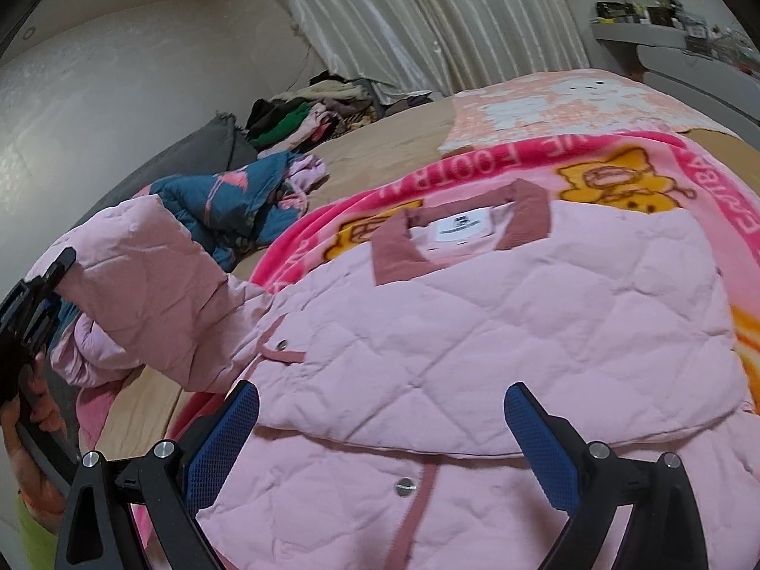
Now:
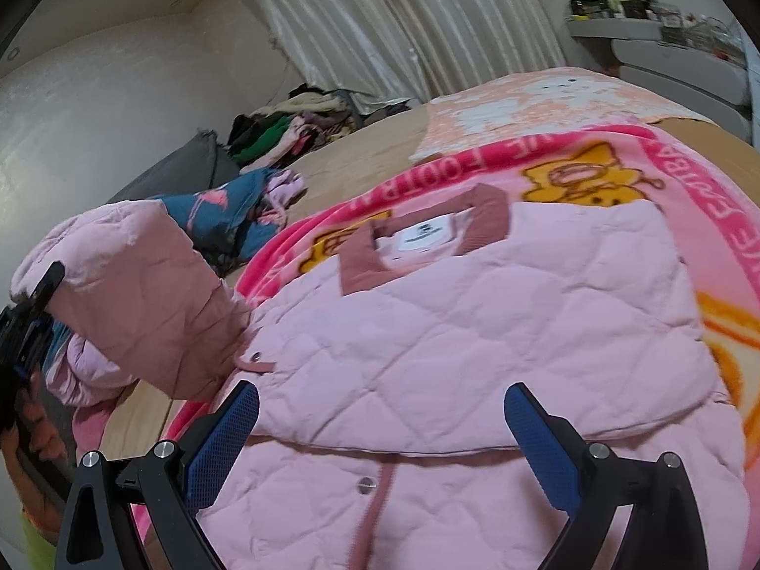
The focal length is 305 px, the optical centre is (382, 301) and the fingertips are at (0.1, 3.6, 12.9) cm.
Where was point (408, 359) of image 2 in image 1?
[458, 355]
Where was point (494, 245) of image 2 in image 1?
[540, 242]
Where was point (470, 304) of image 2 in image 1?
[520, 300]
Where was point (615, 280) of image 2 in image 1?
[661, 286]
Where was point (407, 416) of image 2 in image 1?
[458, 416]
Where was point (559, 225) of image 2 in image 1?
[604, 227]
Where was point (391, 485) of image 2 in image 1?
[434, 487]
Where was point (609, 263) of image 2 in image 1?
[655, 268]
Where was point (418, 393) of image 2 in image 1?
[469, 391]
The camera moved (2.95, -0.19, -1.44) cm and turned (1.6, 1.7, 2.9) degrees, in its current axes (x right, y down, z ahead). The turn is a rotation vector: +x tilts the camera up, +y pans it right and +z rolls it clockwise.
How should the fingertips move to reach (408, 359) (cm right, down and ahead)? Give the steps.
Match in image 1: (458, 355)
Lens distortion: small
Corrected for the turn = (458, 355) rotated by (-1.6, -1.7, -2.9) degrees = (452, 360)
Parallax in x = 452 - 408 = 44 px
Pixels from centre = 452 - 382 = 70 px
Depth = (focal length * move right - pixels from centre * move ahead) / parallax = (305 * 2.95 - 70 * (-1.44)) / 44 = (899.75 - (-100.8)) / 44 = 1000.55 / 44 = 22.7 cm
Right of the camera = (x - centre x) * depth / focal length = (408 - 382) * 22.7 / 305 = 1.9 cm
Down from the camera = (y - centre y) * depth / focal length = (359 - 301) * 22.7 / 305 = 4.3 cm
From the fingertips = (right, down, depth) - fingertips = (1.9, 4.3, 22.7) - (0.1, 3.6, 12.9) = (1.8, 0.7, 9.8) cm
Between the fingers? no
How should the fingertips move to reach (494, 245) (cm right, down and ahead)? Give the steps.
Match in image 1: (540, 242)
Lens distortion: too large to triangulate
Depth by eye ≈ 25.9 cm
Right of the camera ≈ 10.2 cm
Down from the camera ≈ -5.0 cm
From the fingertips = (right, down, depth) - fingertips = (10.2, -5.0, 25.9) - (0.1, 3.6, 12.9) = (10.1, -8.6, 13.0) cm
Between the fingers? no
